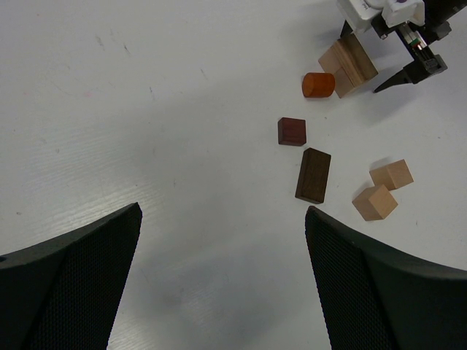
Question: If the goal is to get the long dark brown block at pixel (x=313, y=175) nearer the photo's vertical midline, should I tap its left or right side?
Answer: Right.

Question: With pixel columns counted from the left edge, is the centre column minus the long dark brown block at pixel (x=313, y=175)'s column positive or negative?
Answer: Negative.

